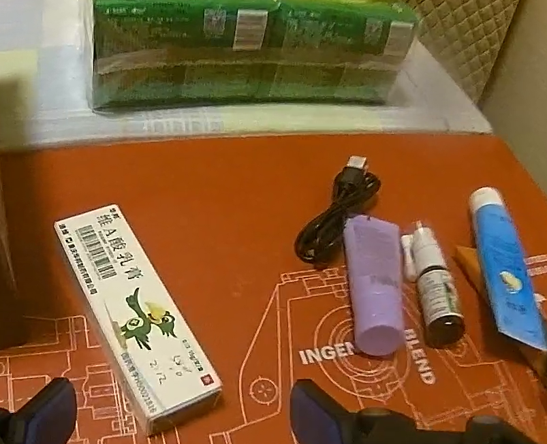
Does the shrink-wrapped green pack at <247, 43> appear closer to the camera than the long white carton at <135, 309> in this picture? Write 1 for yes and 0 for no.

0

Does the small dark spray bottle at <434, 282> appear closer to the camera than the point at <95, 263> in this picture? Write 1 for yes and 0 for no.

0

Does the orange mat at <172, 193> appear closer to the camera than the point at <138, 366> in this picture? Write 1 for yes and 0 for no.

0

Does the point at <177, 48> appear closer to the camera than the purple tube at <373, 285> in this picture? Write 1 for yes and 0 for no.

0

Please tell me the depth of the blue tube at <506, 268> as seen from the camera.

About 33.1cm from the camera.

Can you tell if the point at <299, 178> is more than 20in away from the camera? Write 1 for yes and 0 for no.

0

